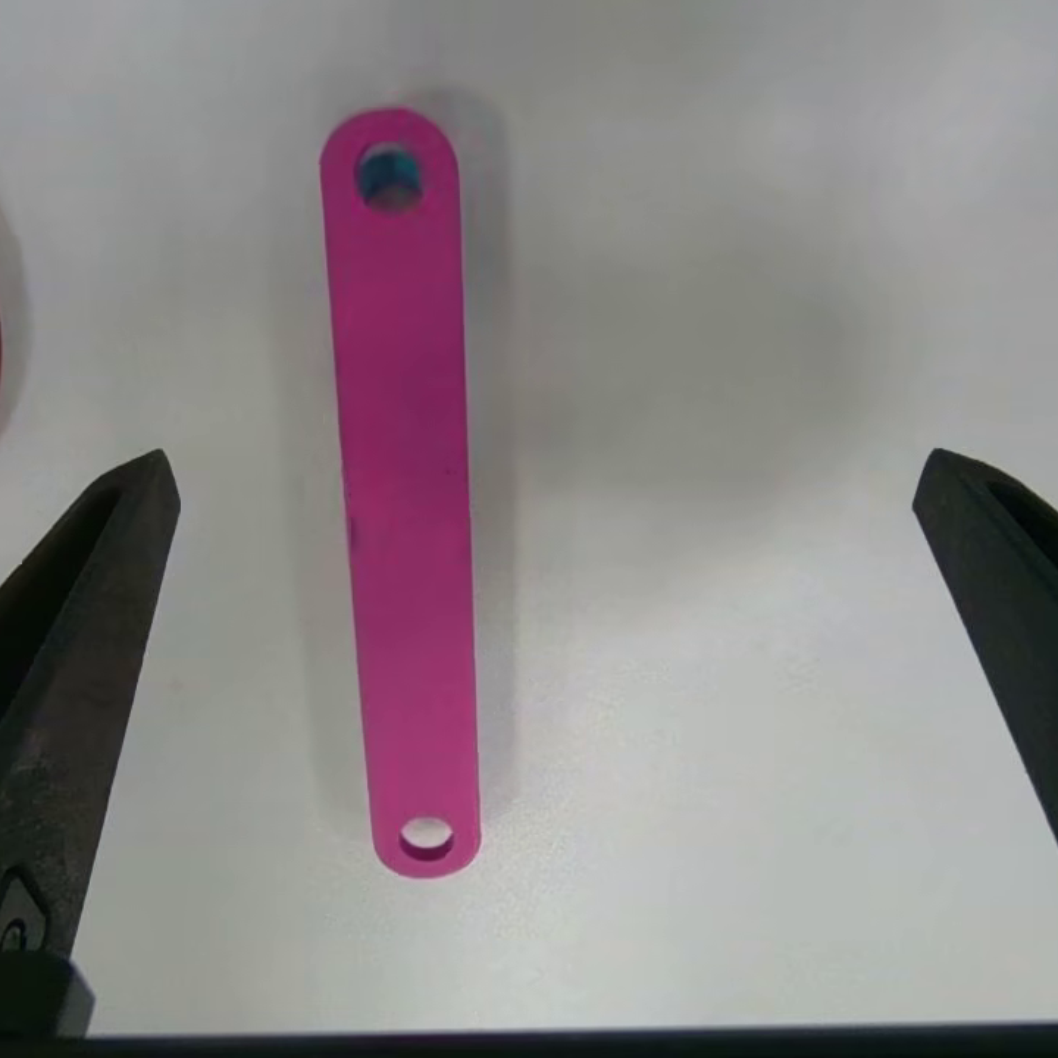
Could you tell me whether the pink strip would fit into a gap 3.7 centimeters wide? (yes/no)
Yes
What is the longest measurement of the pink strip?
13.0 centimeters
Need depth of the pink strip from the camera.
15.1 centimeters
